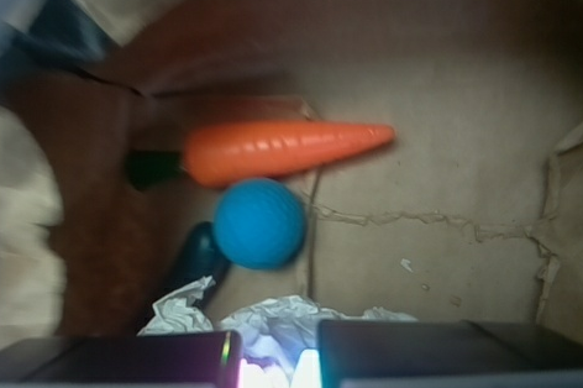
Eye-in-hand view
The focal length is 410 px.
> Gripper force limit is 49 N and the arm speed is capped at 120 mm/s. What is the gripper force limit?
The gripper force limit is 49 N.
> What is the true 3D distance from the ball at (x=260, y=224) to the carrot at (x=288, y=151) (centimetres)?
roughly 3.5 centimeters
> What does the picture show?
A gripper's view of an orange toy carrot, a blue ball, a dark object and crumpled white paper on a worn cardboard surface.
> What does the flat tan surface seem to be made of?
Cardboard
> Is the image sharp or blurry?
Blurry
